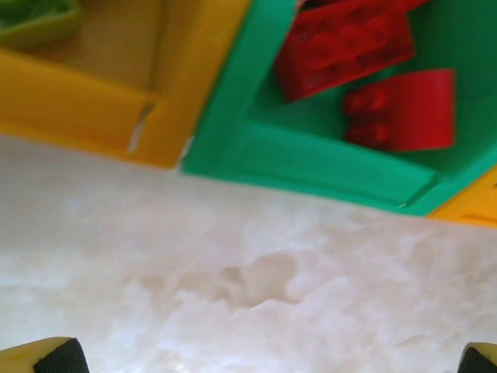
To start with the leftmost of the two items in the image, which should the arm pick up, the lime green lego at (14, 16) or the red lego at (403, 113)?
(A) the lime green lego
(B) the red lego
A
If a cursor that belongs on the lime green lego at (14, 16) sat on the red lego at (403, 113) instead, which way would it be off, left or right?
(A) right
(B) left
A
